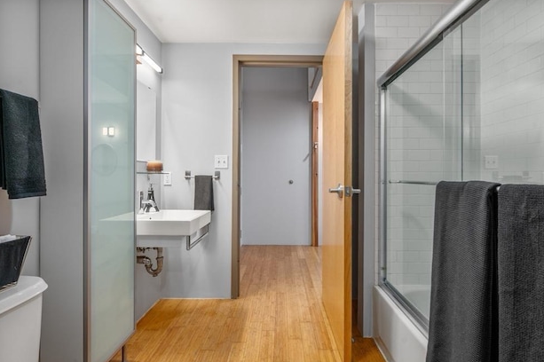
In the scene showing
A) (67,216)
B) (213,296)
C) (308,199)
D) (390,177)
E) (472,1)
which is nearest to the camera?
(472,1)

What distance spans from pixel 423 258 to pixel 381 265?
0.32 m

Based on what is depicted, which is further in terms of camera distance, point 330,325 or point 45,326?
point 330,325

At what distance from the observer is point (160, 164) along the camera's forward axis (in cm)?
250

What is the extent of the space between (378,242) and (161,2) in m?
2.14

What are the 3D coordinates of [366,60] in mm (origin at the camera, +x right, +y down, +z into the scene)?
(630, -805, 2176)

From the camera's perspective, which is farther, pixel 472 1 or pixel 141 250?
pixel 141 250

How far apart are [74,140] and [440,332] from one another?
5.19 ft

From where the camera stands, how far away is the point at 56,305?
1410 millimetres

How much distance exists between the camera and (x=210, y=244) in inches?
110

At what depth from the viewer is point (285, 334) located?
7.00 ft

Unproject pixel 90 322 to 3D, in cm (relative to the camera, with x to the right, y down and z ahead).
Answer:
(-80, 63, 145)

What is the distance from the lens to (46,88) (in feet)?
4.62

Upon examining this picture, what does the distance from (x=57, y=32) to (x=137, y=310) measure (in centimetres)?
183

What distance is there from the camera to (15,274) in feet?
3.54

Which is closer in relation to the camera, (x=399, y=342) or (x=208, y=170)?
(x=399, y=342)

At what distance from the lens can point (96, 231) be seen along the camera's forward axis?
1.50 metres

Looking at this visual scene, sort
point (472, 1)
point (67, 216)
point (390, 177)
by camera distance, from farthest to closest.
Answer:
point (390, 177)
point (67, 216)
point (472, 1)

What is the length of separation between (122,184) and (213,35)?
1.55 meters

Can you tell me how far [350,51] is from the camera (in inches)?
69.2

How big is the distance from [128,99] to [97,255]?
847mm

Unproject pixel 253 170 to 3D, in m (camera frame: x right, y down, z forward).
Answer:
(-0.28, -0.15, 4.87)

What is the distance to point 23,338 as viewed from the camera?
1.07 meters
